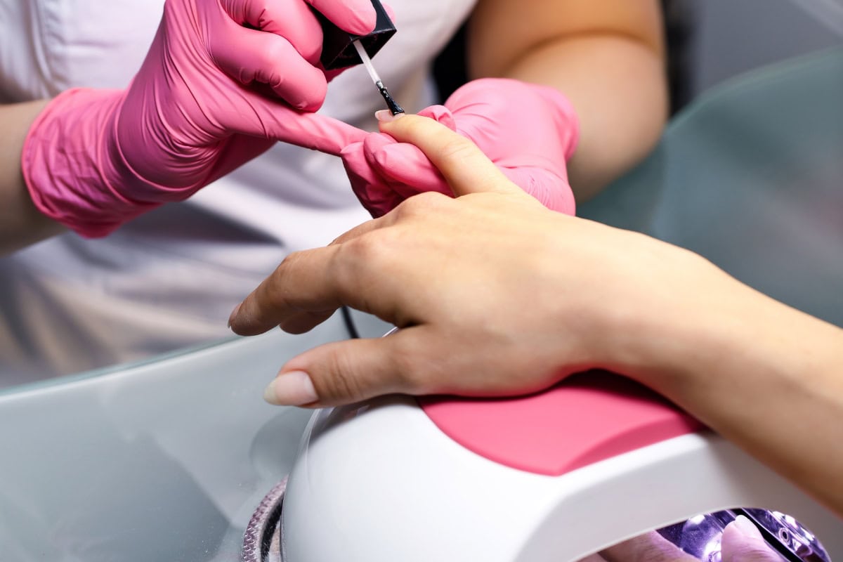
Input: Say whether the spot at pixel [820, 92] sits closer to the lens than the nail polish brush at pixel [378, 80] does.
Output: no
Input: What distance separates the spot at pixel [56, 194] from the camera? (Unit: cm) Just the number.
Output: 49.2
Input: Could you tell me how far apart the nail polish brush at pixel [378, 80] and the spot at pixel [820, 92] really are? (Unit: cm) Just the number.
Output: 29.2
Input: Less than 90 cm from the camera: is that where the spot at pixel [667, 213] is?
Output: yes
